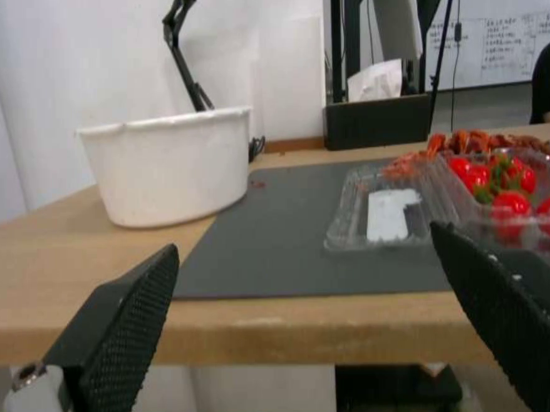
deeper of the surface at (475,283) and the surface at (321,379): The surface at (321,379).
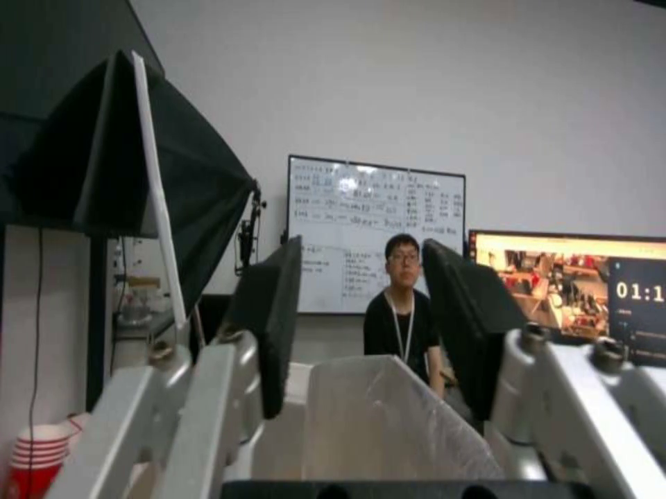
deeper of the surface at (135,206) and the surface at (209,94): The surface at (209,94).
